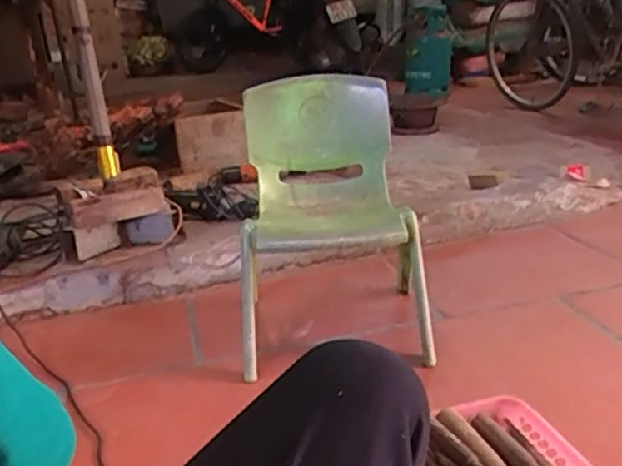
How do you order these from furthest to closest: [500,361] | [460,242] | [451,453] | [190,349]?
[460,242] → [190,349] → [500,361] → [451,453]

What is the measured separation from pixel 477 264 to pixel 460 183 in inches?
19.22

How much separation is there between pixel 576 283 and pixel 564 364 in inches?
12.90

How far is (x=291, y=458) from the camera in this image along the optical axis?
1.308ft

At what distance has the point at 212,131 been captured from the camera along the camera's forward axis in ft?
7.482

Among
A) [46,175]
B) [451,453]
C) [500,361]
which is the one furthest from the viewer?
[46,175]

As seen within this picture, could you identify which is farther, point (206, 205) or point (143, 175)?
point (143, 175)

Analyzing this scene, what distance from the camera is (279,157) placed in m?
1.291

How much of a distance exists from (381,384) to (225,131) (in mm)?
1935

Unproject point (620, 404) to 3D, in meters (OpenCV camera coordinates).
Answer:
(0.521, 0.288, 1.047)

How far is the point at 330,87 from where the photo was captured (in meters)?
1.244

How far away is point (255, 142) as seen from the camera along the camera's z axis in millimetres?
1285

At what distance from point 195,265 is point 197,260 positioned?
14 millimetres

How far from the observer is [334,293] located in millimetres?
1465

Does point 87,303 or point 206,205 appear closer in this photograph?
point 87,303

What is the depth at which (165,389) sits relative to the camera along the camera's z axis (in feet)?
3.777

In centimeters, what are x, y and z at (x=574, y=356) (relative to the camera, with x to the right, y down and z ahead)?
(48.8, 22.9, 115.3)

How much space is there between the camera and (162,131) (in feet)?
8.032

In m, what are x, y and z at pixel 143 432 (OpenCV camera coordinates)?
(-0.286, 0.341, 1.080)

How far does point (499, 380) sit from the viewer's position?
1.151 meters

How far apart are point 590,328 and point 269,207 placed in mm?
688

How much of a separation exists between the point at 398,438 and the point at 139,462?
2.495ft

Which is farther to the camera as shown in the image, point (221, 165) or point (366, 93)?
point (221, 165)
